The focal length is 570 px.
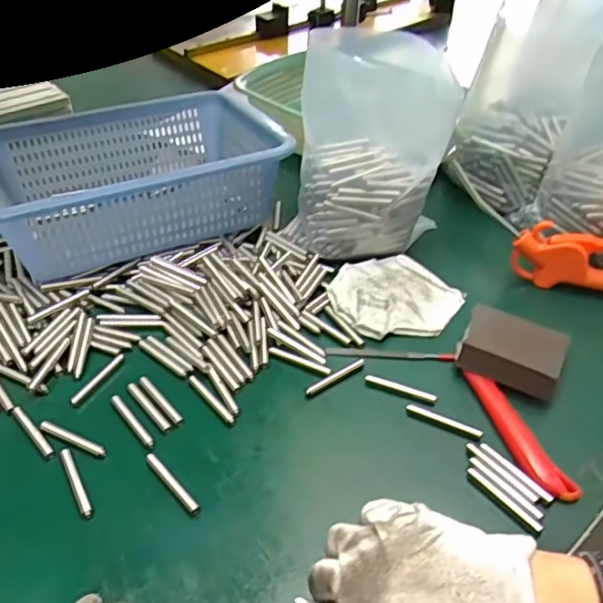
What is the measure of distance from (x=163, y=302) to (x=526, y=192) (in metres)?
0.417

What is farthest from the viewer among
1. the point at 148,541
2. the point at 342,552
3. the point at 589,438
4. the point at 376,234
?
the point at 376,234

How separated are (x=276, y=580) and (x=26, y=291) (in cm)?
35.5

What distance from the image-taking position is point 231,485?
40.4 cm

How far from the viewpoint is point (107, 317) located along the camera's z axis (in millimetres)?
529

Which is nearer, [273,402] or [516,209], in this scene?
[273,402]

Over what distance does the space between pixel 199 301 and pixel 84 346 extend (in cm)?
10.7

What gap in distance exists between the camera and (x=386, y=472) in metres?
0.414

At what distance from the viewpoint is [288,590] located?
0.350 meters

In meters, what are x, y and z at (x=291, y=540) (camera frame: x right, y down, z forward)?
(-0.006, 0.156, 0.375)

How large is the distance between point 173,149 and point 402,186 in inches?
13.05

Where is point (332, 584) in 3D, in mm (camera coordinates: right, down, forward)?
(16, 144, 293)

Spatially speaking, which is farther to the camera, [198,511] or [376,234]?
[376,234]

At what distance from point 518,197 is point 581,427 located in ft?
0.985

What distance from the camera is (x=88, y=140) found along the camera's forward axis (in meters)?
0.690

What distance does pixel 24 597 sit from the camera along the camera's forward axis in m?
0.347

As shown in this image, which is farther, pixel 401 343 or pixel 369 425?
pixel 401 343

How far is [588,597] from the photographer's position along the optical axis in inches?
10.33

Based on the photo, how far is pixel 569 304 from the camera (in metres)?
0.545

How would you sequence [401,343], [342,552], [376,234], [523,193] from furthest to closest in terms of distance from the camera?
[523,193] → [376,234] → [401,343] → [342,552]

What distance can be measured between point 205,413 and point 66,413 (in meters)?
0.108

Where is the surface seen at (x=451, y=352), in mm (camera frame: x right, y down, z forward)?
(129, 44, 493)

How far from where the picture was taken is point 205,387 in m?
0.467
